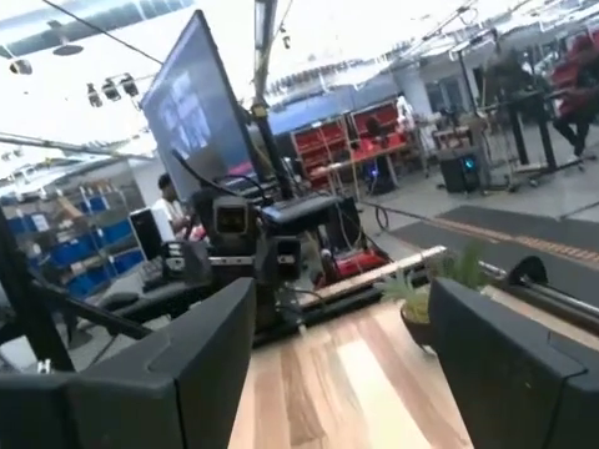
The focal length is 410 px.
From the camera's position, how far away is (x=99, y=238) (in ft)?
15.533

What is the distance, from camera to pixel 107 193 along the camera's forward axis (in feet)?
15.437

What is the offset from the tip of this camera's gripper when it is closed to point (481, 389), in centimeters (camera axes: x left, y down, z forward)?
(-2.4, 1.4, -3.0)

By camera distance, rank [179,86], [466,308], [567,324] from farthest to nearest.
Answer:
[179,86]
[567,324]
[466,308]

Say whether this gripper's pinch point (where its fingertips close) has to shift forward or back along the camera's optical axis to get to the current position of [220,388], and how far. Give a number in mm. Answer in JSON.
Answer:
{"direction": "back", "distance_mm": 32}

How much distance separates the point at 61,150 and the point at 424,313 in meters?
4.965

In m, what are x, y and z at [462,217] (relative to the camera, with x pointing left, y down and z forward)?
(-1.613, -0.068, 3.986)

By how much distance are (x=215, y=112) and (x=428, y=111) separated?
173.79 inches

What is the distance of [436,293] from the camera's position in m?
0.100

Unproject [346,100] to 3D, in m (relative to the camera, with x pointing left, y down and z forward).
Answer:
(-0.569, -1.507, 4.920)

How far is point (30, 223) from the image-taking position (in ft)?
14.577

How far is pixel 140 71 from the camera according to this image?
4.471 m

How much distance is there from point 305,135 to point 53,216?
3.013m

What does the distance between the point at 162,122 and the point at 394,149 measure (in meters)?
4.006

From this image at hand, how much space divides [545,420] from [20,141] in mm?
5270

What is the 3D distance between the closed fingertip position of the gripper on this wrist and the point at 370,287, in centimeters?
69.2

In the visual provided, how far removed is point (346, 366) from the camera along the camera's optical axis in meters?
0.563

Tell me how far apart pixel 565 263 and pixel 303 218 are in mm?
1985

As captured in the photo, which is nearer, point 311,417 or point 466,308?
point 466,308

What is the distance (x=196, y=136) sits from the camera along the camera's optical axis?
3.932 ft

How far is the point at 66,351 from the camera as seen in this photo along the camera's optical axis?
68.9 cm

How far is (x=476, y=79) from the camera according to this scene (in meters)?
4.665

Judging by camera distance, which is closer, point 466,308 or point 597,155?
point 466,308

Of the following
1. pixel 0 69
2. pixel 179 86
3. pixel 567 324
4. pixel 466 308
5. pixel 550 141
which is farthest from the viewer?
pixel 550 141

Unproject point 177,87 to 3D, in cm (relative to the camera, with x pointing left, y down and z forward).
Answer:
(35.9, -40.4, 120.2)

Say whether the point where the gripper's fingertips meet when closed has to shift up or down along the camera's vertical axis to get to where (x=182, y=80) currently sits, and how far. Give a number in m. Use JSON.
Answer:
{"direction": "up", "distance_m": 0.428}

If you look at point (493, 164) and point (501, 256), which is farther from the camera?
point (493, 164)
